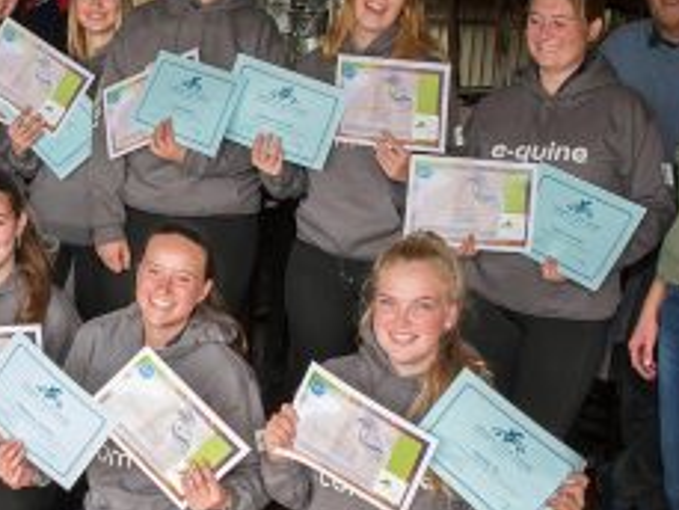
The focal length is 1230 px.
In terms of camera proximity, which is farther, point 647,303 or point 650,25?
point 650,25

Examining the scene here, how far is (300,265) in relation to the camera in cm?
326

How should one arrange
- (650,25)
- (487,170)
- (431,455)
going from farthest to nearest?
(650,25) → (487,170) → (431,455)

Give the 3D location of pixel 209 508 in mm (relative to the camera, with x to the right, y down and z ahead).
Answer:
(-284, 552, 2638)

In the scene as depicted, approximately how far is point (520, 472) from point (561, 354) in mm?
537

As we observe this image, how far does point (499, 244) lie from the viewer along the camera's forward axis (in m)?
2.99

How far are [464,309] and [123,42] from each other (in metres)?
1.20

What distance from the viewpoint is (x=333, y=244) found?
3193 millimetres

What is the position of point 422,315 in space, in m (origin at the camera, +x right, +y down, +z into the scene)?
(0.17, 0.13, 2.59)

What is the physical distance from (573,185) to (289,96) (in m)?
0.74

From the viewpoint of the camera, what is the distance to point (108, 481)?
295cm

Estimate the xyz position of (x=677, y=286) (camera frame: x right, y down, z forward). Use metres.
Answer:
(0.72, 0.07, 2.77)

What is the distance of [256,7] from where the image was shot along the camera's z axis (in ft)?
11.2

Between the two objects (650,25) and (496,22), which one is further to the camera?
(496,22)

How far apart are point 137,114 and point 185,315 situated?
623 millimetres

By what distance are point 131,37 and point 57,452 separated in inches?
48.0

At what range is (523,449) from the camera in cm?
251

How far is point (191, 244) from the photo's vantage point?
2828mm

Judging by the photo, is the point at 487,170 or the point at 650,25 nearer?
the point at 487,170

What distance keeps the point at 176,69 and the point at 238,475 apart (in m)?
1.09

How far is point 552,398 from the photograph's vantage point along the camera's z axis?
9.71 ft

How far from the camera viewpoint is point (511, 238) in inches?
117

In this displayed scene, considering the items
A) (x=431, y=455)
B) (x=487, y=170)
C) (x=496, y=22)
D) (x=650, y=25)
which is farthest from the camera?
(x=496, y=22)
